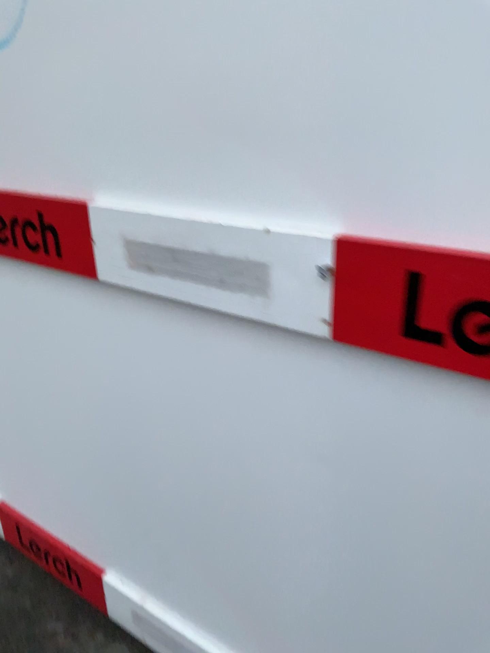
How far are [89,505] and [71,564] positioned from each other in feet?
0.88

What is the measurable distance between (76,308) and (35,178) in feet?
0.89

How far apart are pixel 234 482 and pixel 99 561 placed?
67 centimetres

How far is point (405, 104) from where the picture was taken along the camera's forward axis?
0.61m

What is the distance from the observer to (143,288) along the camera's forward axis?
97 cm

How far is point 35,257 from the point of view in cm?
115

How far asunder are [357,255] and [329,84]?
8.2 inches

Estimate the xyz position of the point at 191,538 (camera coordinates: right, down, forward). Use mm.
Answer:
(-112, 467, 1163)

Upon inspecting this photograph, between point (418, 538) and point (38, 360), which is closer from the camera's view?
point (418, 538)

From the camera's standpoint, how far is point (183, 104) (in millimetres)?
801

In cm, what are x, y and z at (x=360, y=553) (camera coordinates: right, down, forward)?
(19, 38, 88)

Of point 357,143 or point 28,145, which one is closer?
point 357,143

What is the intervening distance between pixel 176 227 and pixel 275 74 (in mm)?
284

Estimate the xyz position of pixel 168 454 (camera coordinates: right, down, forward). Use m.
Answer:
(-0.15, 0.28, 1.12)

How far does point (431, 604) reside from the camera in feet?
2.71

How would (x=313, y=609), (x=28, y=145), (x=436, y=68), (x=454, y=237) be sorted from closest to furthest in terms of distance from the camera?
(x=436, y=68) < (x=454, y=237) < (x=313, y=609) < (x=28, y=145)

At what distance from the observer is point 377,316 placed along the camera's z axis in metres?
0.70

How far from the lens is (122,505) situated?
129cm

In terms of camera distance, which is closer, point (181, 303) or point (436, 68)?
point (436, 68)

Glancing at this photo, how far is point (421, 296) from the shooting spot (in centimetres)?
65

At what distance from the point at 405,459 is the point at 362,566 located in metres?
0.24

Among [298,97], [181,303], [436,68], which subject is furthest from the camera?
[181,303]

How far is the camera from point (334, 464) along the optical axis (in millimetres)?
855
